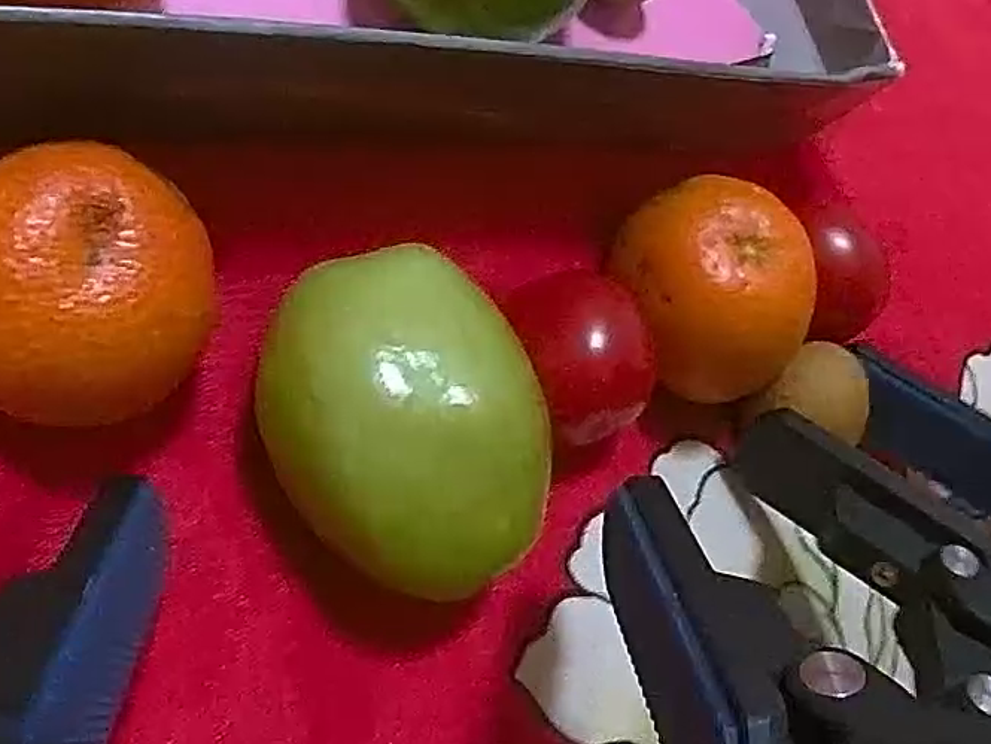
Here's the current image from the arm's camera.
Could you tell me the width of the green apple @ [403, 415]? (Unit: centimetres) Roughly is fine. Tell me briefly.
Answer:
4 centimetres
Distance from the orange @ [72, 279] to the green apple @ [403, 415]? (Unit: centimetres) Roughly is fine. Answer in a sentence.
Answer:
They're about 5 centimetres apart.
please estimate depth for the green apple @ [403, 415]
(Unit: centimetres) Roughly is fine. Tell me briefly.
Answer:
About 12 centimetres.
